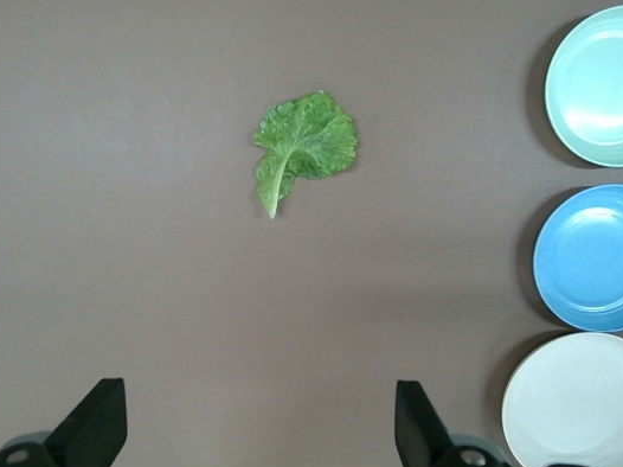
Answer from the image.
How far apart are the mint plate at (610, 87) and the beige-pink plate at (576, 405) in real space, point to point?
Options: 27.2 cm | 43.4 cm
43.4 cm
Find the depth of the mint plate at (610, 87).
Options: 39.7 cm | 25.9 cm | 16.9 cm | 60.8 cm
60.8 cm
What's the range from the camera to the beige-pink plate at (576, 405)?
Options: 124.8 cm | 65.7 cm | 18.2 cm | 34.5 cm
65.7 cm
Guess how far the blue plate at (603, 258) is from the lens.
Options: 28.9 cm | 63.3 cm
63.3 cm
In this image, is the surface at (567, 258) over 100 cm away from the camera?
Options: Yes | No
No
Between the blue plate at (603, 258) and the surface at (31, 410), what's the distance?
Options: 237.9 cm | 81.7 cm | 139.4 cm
81.7 cm
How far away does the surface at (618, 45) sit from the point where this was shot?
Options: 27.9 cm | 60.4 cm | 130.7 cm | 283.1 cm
60.4 cm
